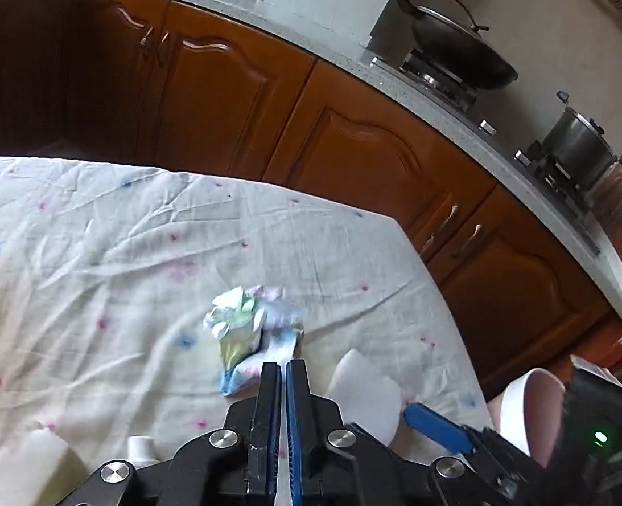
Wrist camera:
what is distance of pixel [180, 338] to the camera
=> 20.3cm
Please estimate how far pixel [180, 338] lies from pixel [413, 293].
=> 22.3cm
From pixel [353, 486], how far is pixel [47, 252]?
=> 23.8cm
Depth comparison between pixel [166, 50] and pixel [413, 293]: which is farther?
=> Pixel [166, 50]
Camera-wise, pixel [353, 486] or pixel [429, 70], which is closer?
=> Pixel [353, 486]
Figure out whether pixel [280, 27] or pixel [47, 252] is nearer the camera.
=> Pixel [47, 252]
Let me check the distance from pixel [280, 27] to pixel [429, 70].
=> 36.5cm
